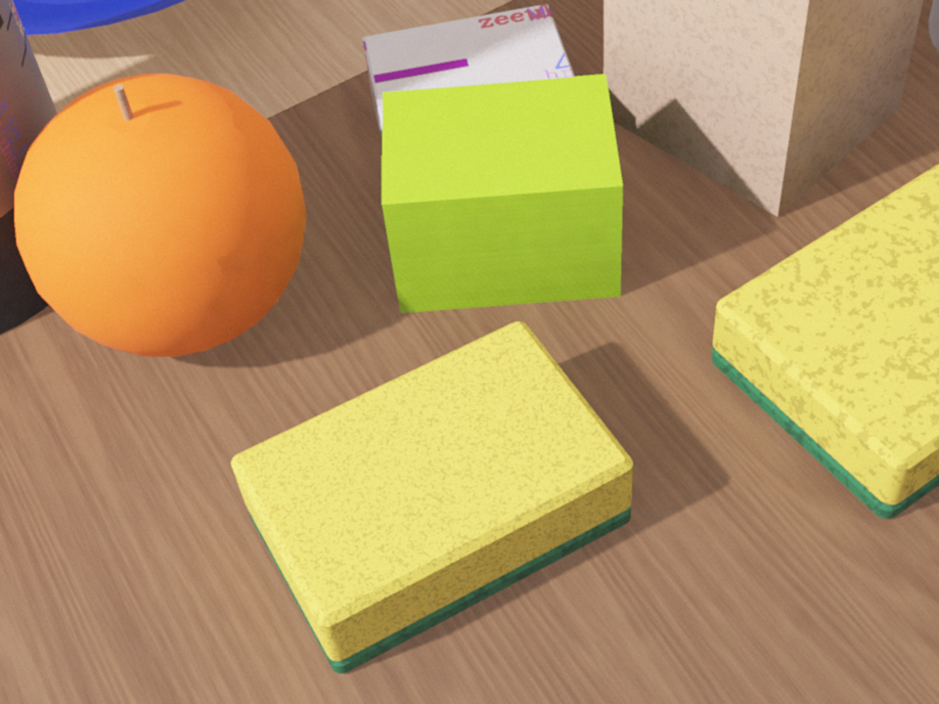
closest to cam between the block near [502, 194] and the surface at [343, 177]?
the block near [502, 194]
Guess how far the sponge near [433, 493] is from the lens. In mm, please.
approx. 341 millimeters
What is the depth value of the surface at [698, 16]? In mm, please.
approx. 398 millimeters
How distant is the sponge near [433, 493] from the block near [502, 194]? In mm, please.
approx. 88 millimeters
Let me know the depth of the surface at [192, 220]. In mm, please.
approx. 358 millimeters
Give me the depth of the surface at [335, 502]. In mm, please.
approx. 342 millimeters
